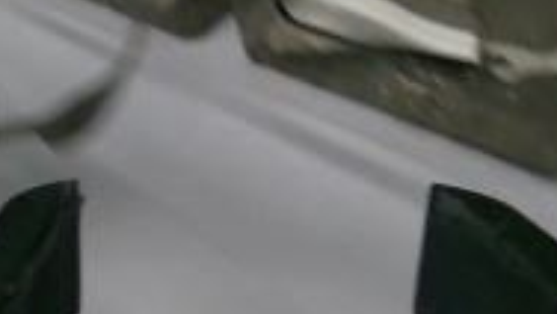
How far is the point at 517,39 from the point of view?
19.2 centimetres

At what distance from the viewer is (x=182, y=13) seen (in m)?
0.307

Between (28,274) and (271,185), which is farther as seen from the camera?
(271,185)

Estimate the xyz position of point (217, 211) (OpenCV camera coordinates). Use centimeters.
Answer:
(-2.3, 2.0, 23.7)

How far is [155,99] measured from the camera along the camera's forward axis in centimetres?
29.0

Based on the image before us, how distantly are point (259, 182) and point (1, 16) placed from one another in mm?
229

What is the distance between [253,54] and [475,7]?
11.9cm

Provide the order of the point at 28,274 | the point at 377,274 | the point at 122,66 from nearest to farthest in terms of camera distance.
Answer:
the point at 28,274, the point at 377,274, the point at 122,66

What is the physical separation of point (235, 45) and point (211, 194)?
93 mm

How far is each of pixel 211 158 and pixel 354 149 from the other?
5.5 centimetres

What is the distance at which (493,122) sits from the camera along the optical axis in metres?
0.220

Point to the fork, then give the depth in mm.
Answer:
(78, 111), 295 mm

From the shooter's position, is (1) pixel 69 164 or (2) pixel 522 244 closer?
(2) pixel 522 244

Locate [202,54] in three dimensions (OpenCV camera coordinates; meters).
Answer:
(-0.037, -0.049, 0.308)

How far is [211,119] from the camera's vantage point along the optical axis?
27.3cm

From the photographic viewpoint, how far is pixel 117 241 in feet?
0.772

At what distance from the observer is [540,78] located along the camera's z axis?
0.196m

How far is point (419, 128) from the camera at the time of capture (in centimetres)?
24.8
